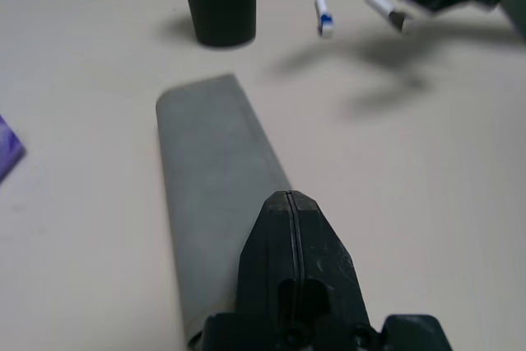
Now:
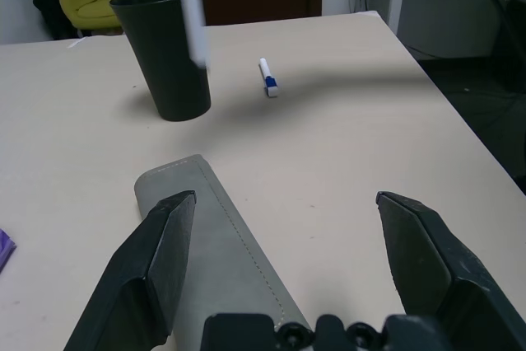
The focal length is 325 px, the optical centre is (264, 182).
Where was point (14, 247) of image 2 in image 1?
[23, 153]
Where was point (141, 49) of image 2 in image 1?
out of view
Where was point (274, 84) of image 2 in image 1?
[330, 23]
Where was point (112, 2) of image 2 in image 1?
out of view
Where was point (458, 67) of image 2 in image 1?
out of view
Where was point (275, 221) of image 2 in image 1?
[311, 162]
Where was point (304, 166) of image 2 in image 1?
[354, 109]
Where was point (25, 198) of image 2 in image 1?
[43, 104]
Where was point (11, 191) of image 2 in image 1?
[31, 96]
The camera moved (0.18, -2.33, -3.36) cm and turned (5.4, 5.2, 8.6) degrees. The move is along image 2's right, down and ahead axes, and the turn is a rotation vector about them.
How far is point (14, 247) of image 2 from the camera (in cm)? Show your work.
In image 1: (23, 153)
Lens distortion: small
Corrected for the turn = (23, 153) rotated by (-5.4, -5.2, -8.6) degrees = (-26, 224)
Disparity in x = -26 - 14 = -40 px
Pixels from centre = -26 - 264 = -290 px
Depth = (focal length * move right - pixels from centre * move ahead) / disparity = (325 * 0.18 - (-290) * (-3.36)) / (-40) = (58.5 - 974.4) / (-40) = -915.9 / (-40) = 22.9 cm
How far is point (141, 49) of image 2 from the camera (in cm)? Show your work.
In image 1: out of view, so can't triangulate
Depth ≈ 29.6 cm
